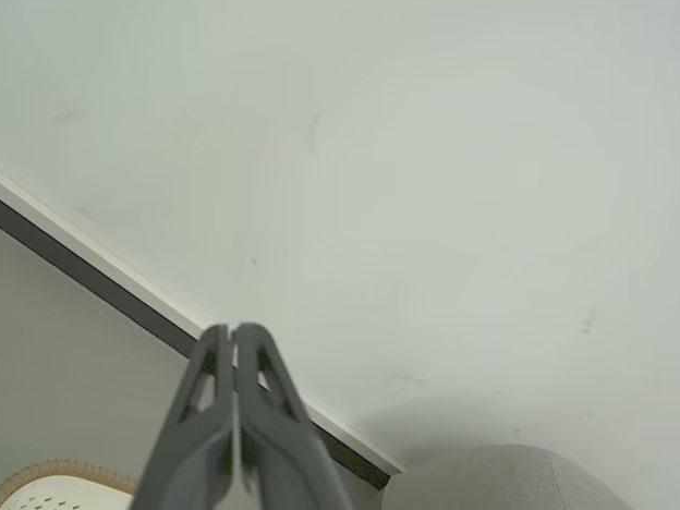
How far is point (367, 461) from where the picture was taken? Give it in centimeters. Return JSON.
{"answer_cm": 88.9}
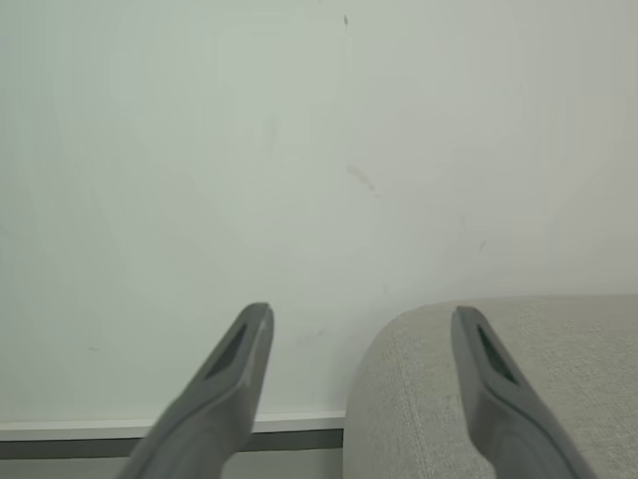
How far is point (72, 259) from where the picture was taken? Give it in centimeters. Return JSON.
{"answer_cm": 58.0}
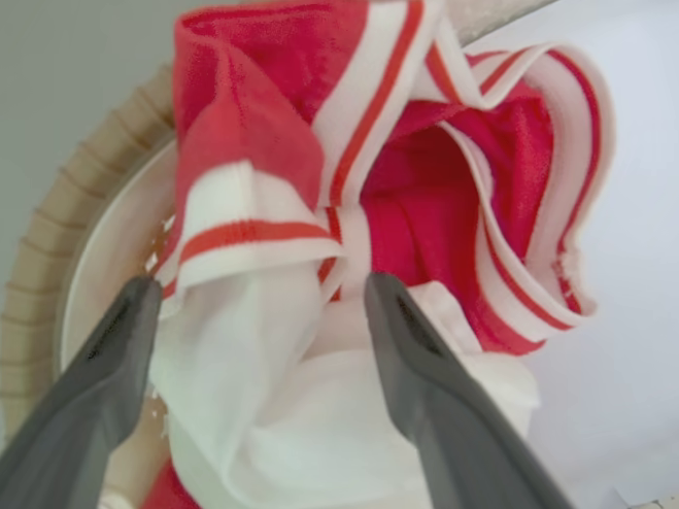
How far is point (611, 30) from where the picture was taken? Give it in centimeters. Return JSON.
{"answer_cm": 19.8}
